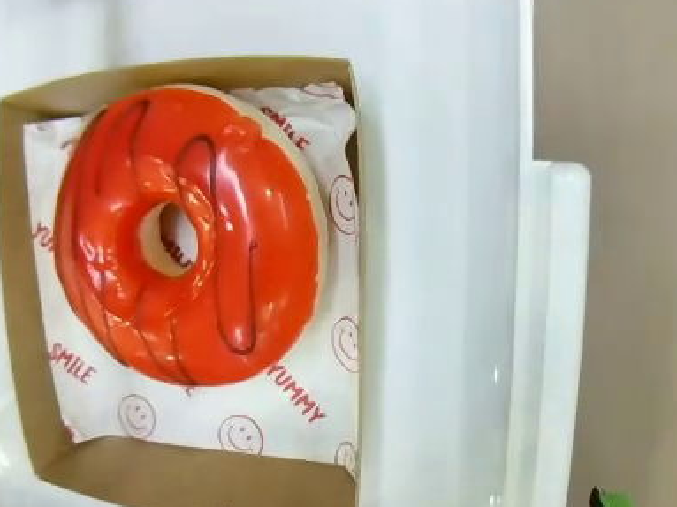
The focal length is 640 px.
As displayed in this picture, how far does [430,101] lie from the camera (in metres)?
0.189

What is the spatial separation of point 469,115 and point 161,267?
0.105 meters

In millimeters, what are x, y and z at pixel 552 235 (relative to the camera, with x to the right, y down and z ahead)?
(55, -6, 160)

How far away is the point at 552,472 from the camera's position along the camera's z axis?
166 mm

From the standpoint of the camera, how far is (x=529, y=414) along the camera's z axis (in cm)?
16.6

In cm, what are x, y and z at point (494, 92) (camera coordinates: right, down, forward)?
(4.5, -4.9, 18.3)

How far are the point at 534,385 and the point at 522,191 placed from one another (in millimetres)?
53

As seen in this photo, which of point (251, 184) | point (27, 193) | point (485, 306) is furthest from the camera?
point (27, 193)

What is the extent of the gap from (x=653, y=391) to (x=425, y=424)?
3.02 inches

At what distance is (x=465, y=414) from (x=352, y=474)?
45 mm

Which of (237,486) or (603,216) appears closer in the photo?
(603,216)

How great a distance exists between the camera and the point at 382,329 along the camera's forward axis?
0.203 metres

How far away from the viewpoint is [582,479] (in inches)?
7.66

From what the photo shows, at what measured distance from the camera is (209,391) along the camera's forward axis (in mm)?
226

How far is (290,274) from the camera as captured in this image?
0.177 metres

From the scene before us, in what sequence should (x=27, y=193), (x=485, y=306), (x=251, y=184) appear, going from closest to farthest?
(x=251, y=184), (x=485, y=306), (x=27, y=193)

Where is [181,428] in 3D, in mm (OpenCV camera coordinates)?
(-61, 65, 231)

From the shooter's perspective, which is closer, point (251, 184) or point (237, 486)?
point (251, 184)

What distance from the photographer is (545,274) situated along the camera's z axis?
16.1 cm

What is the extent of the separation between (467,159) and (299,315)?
68mm

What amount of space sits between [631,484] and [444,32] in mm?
160

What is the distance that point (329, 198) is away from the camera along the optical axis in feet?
0.630

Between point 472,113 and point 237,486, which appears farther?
point 237,486
